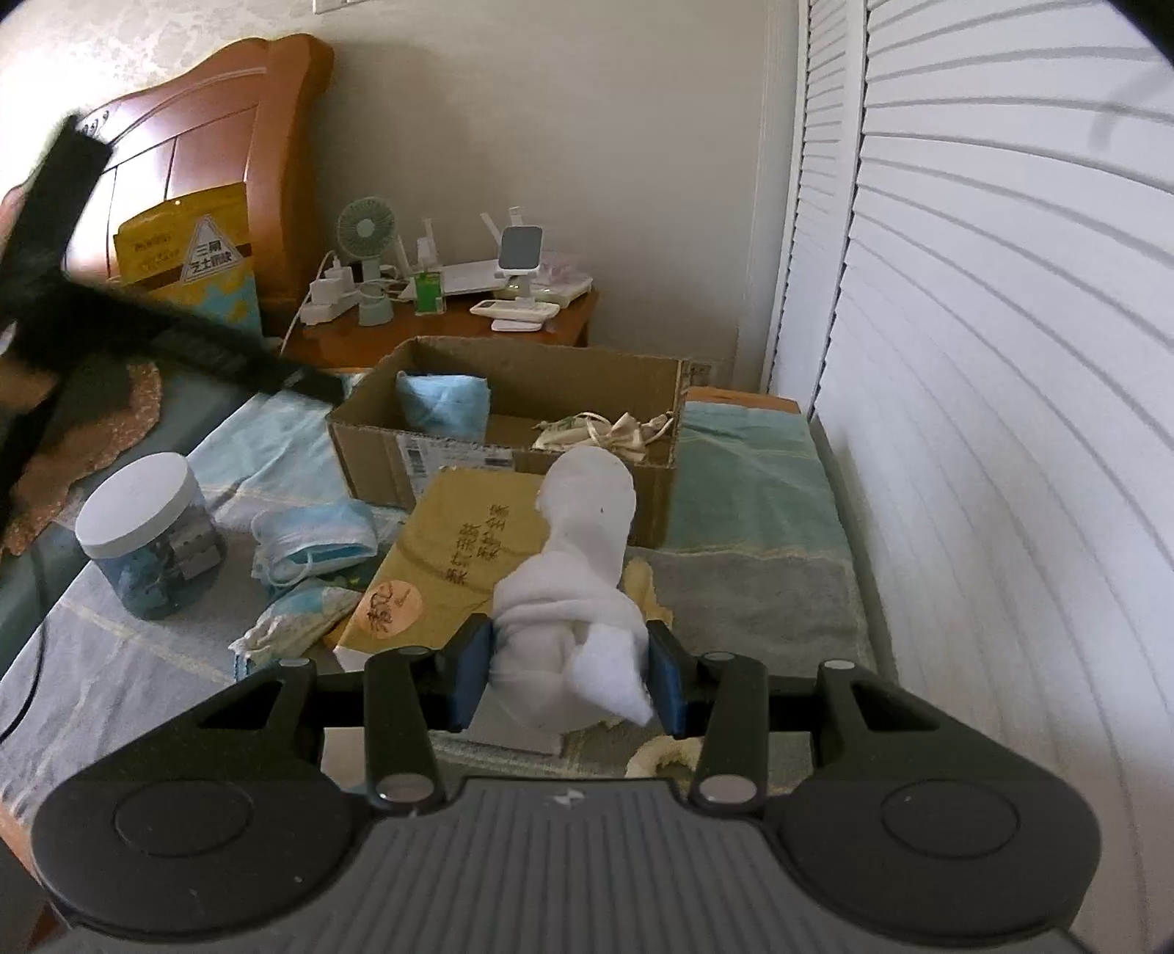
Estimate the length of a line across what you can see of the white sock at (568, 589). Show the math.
True size ≈ 3.3 cm
Opposite edges: (492, 596), (619, 585)
Apparent size = √((619 - 492)² + (596 - 585)²) = 127 px
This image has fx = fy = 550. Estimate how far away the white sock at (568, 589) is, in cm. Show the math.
Depth = focal length · true size / apparent size = 550 · 3.3 / 127 = 14.3 cm
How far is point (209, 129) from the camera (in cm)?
73.1
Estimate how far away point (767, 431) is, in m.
0.436
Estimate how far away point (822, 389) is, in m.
0.485
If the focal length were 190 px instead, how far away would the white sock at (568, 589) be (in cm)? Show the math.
Depth = focal length · true size / apparent size = 190 · 3.3 / 127 = 4.9 cm
